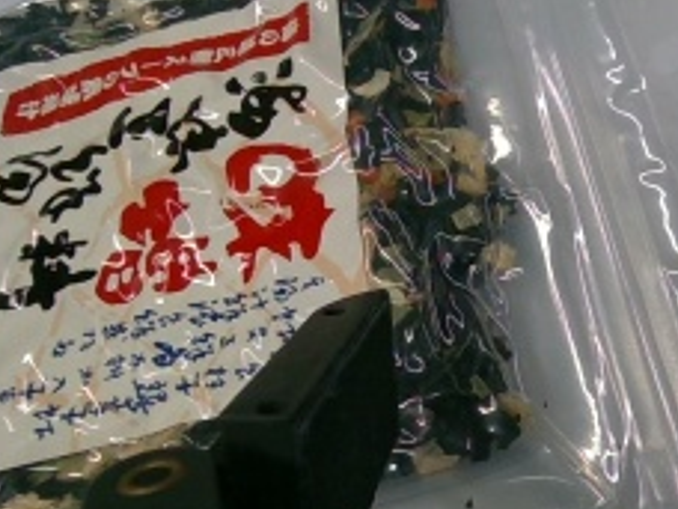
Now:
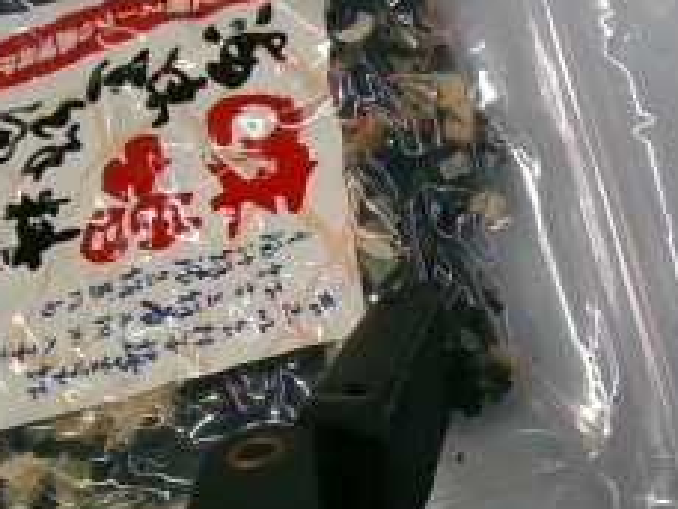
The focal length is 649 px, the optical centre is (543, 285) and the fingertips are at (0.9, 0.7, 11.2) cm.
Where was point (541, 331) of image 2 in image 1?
[550, 379]
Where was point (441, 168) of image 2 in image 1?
[454, 218]
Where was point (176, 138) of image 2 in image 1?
[195, 183]
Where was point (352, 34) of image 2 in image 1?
[369, 89]
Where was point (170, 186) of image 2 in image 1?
[187, 230]
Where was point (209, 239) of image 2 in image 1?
[224, 283]
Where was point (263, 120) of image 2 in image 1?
[281, 169]
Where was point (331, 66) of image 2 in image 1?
[349, 120]
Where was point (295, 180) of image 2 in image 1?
[310, 227]
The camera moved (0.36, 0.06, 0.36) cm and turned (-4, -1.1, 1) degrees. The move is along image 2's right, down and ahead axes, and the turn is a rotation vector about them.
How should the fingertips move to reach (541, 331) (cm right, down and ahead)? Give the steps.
Same point in image 1: (550, 379)
Lens distortion: small
Without the rotation = (550, 379) rotated by (4, 1.1, -1) degrees = (564, 333)
Shift in x = 564 − 541 = 23 px
Pixels from centre = 564 − 543 = 21 px
Depth = (focal length × move right − pixels from centre × move ahead) / shift = (649 × 0.36 − 21 × 0.36) / 23 = (233.64 − 7.56) / 23 = 226.08 / 23 = 9.8 cm
Right of the camera = (x − centre x) × depth / focal length = (541 − 543) × 9.8 / 649 = 0.0 cm
Down from the camera = (y − centre y) × depth / focal length = (331 − 285) × 9.8 / 649 = 0.7 cm
Offset = (right, down, depth) − fingertips = (0.0, 0.7, 9.8) − (0.9, 0.7, 11.2) = (-0.9, 0.0, -1.4) cm
Is that point where the fingertips would close? yes
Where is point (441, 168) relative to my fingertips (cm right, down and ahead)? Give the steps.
Same point in image 1: (454, 218)
Lens distortion: small
Without the rotation = (454, 218) rotated by (4, 1.1, -1) degrees = (464, 173)
Shift in x = 464 − 441 = 23 px
Pixels from centre = 464 − 543 = -79 px
Depth = (focal length × move right − pixels from centre × move ahead) / shift = (649 × 0.36 − (-79) × 0.36) / 23 = (233.64 − (-28.44)) / 23 = 262.08 / 23 = 11.4 cm
Right of the camera = (x − centre x) × depth / focal length = (441 − 543) × 11.4 / 649 = -1.8 cm
Down from the camera = (y − centre y) × depth / focal length = (168 − 285) × 11.4 / 649 = -2.1 cm
Offset = (right, down, depth) − fingertips = (-1.8, -2.1, 11.4) − (0.9, 0.7, 11.2) = (-2.7, -2.8, 0.2) cm
Is that point where the fingertips would close? no
